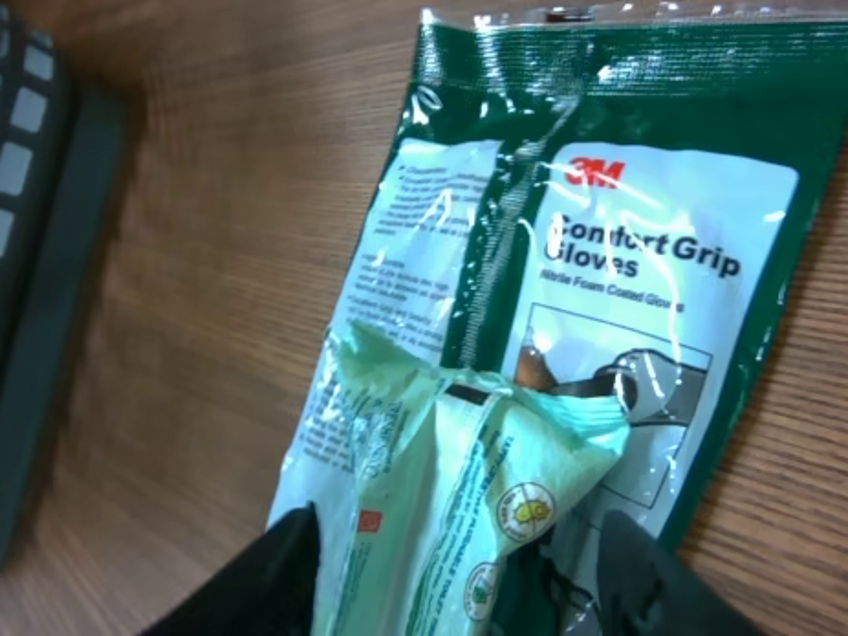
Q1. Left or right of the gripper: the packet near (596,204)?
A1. right

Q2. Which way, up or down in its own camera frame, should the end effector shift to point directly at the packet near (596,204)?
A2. up

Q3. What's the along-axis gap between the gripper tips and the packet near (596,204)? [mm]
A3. ~83 millimetres

